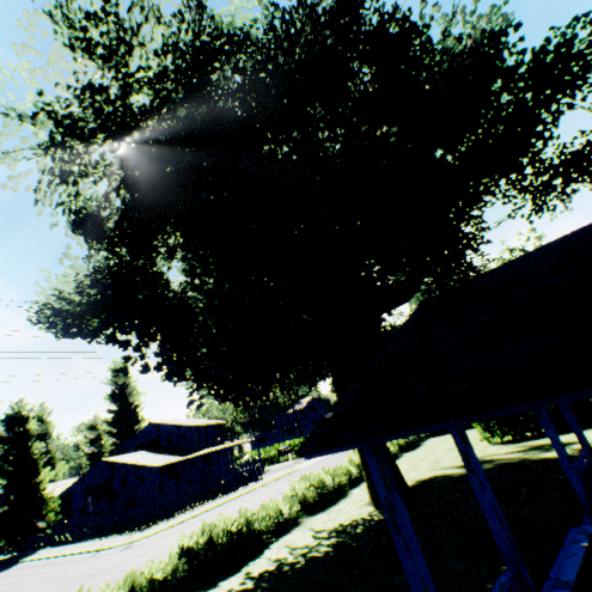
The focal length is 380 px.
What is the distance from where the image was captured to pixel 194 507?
32931mm

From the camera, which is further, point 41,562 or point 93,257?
point 41,562

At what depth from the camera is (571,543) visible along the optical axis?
8794mm

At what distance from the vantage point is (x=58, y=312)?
1448 cm

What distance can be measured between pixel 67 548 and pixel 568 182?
1667 inches

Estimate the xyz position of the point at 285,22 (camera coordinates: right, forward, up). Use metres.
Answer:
(-0.45, 13.07, 9.39)

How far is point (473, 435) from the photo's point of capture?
29.4m

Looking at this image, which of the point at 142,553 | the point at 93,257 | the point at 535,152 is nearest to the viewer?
the point at 93,257

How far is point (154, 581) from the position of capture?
11856 millimetres

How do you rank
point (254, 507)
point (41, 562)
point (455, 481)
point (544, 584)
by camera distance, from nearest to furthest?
point (544, 584) < point (455, 481) < point (254, 507) < point (41, 562)

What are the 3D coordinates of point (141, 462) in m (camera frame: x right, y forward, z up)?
(-16.49, 39.19, -17.57)

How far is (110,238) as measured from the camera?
14099mm

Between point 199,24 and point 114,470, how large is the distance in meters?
41.9

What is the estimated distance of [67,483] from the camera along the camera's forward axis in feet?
188

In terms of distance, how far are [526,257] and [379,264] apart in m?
4.48

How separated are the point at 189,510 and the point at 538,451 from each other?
27.1 meters

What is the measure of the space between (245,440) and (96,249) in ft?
146

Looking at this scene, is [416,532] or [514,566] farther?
[416,532]

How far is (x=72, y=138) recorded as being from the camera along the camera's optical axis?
38.8 feet

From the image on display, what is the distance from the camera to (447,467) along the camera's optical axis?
2087 cm

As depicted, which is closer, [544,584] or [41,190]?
[544,584]

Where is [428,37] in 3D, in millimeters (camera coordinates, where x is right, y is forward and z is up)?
(5429, 16507, 10800)

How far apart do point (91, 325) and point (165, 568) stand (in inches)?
367
